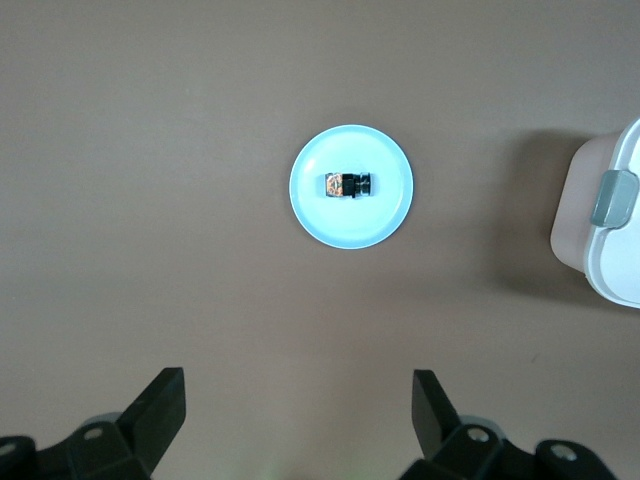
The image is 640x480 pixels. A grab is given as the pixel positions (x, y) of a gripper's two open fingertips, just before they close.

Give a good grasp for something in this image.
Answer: [[380, 182], [415, 168]]

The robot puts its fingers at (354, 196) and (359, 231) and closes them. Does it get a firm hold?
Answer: No

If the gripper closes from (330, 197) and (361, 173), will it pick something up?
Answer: No

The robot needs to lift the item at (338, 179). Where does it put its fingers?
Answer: [[345, 167], [349, 204]]

